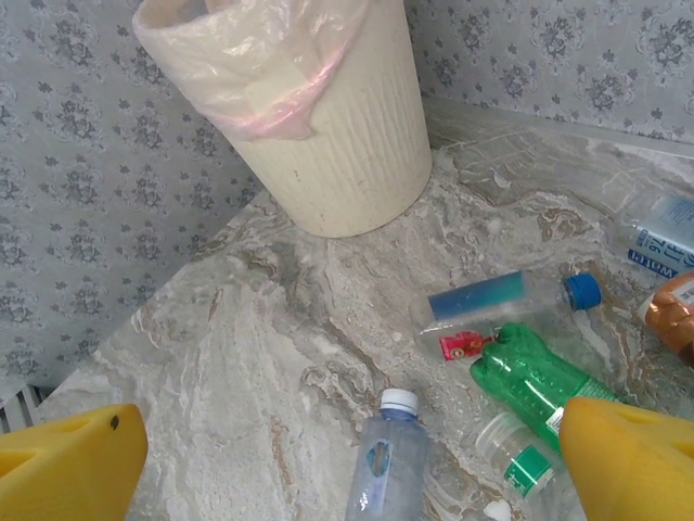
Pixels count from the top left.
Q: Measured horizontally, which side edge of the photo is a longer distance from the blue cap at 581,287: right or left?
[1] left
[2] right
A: [1] left
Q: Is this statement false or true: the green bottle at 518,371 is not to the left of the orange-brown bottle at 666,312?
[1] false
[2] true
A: [1] false
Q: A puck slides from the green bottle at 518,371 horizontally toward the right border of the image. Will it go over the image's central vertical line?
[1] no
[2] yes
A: [1] no
